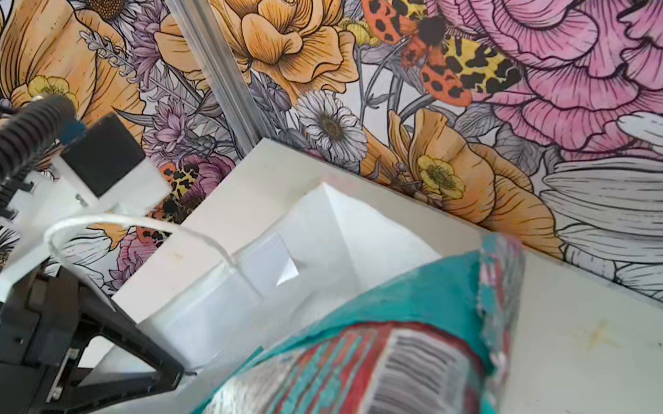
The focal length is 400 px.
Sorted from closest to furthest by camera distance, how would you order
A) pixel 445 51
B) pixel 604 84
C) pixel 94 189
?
pixel 94 189, pixel 604 84, pixel 445 51

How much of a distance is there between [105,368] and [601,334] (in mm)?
417

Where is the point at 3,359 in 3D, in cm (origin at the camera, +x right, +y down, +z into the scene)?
(-13.4, 5.8, 14.1)

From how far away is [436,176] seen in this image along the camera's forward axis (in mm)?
499

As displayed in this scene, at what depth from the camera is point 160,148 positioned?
0.59 m

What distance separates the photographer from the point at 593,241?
0.42m

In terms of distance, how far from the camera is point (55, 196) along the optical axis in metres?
0.16

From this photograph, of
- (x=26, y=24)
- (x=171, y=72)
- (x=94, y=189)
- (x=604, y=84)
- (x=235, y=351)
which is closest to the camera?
(x=94, y=189)

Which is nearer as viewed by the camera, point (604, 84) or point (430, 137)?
point (604, 84)

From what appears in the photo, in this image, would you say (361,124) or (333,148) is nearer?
(361,124)

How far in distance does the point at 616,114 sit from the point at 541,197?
0.11 m

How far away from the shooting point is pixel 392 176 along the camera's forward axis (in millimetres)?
556

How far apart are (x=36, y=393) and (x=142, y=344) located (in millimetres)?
54

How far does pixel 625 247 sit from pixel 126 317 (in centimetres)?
41.9

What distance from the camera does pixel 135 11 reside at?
1.633ft

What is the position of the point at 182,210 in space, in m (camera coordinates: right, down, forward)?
(-0.260, 0.008, 0.663)

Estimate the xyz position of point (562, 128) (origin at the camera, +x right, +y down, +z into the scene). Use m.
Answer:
(0.176, -0.056, 0.358)

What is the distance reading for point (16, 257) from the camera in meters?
0.15

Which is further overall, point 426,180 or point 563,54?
point 426,180

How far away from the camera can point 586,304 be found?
16.72 inches

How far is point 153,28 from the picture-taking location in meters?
0.52

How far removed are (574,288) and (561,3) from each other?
257mm

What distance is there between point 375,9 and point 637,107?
207 millimetres
